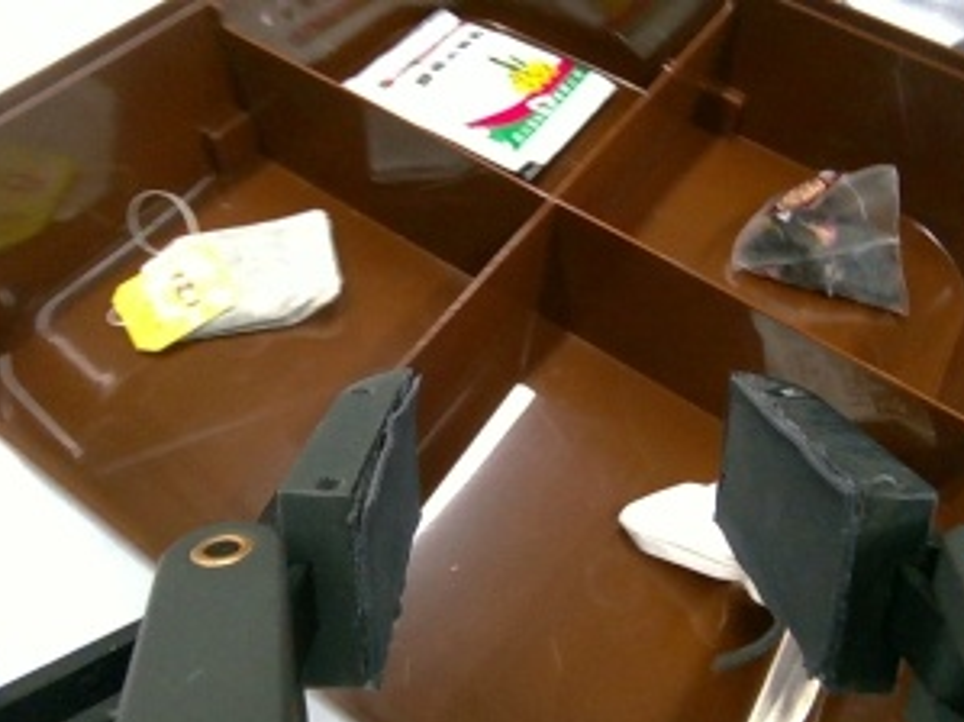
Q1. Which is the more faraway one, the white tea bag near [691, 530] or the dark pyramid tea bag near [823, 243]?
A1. The dark pyramid tea bag is farther.

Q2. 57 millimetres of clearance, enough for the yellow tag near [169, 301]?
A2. yes

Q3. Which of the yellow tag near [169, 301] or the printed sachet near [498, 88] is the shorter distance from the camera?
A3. Pretty sure it's the yellow tag.

